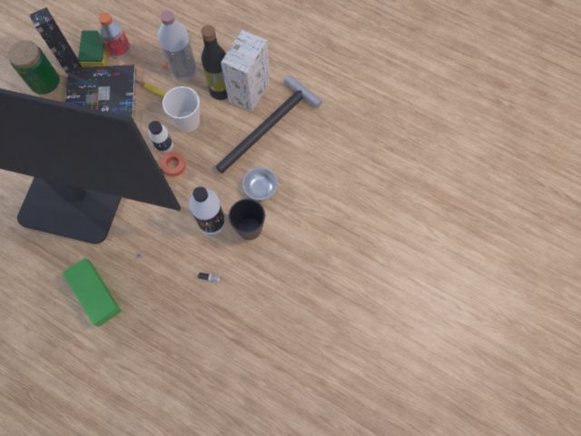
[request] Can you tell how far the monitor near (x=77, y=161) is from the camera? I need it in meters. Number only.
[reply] 0.98
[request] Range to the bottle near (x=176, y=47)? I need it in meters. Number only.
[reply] 1.26
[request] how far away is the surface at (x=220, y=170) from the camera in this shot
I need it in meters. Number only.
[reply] 1.29
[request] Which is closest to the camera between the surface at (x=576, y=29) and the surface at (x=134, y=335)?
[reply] surface at (x=134, y=335)
